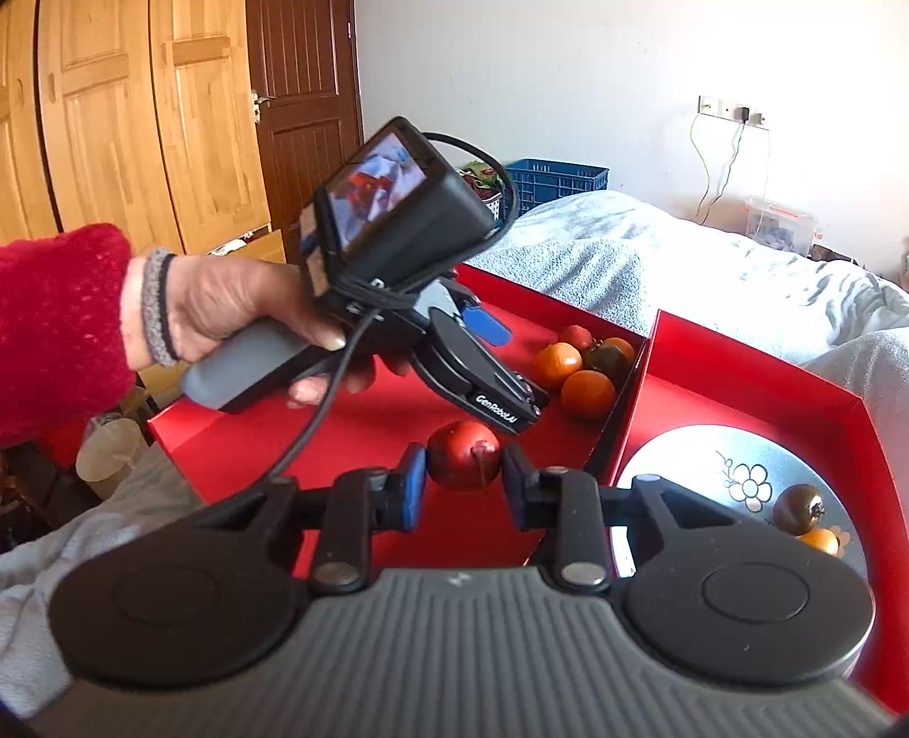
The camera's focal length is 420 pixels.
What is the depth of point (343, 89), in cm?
208.6
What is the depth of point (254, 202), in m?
1.39
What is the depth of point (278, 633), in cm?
4.1
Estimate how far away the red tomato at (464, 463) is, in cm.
14.4
